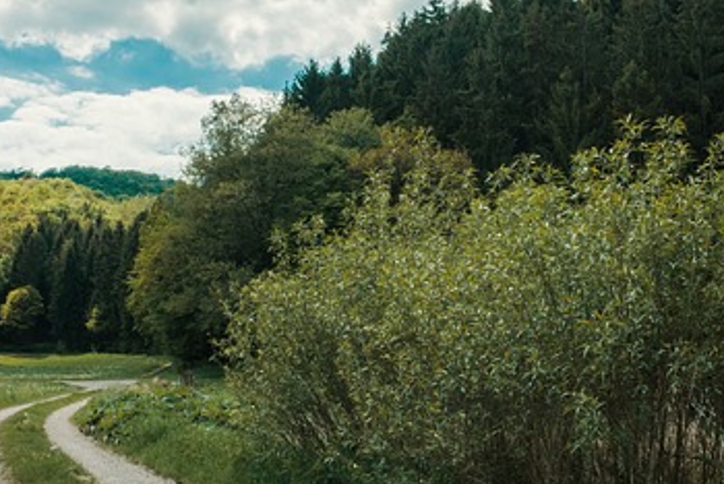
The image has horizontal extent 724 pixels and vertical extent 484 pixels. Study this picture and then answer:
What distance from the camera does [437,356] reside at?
9511 millimetres

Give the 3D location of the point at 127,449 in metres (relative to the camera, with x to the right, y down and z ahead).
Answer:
(-5.77, 5.06, 18.83)

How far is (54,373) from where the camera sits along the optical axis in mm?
66376

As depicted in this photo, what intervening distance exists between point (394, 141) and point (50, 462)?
36826 millimetres

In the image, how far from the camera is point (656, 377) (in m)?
7.87

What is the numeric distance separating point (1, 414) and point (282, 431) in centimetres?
1953

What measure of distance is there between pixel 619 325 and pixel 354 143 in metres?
47.1

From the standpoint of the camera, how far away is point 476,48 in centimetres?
6254

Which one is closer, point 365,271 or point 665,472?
point 665,472

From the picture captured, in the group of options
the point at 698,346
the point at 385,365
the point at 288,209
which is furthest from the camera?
the point at 288,209

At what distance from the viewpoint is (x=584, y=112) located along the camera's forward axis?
151 feet

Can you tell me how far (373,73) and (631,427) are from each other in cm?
6663

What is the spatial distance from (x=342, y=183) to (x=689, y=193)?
134 ft

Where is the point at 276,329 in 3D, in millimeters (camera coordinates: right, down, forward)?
(-1443, 1443, 12706)

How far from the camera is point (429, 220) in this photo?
41.5 ft

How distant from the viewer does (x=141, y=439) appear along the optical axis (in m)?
18.8

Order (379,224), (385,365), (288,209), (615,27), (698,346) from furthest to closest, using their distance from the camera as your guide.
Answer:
(615,27)
(288,209)
(379,224)
(385,365)
(698,346)

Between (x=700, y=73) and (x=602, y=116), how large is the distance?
6.58m

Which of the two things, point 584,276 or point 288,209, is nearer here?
point 584,276

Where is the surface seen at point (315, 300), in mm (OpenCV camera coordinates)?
(-746, 911, 12028)

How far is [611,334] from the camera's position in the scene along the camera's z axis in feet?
23.9

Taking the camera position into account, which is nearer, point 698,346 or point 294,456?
point 698,346

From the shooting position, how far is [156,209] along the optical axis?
67590 mm
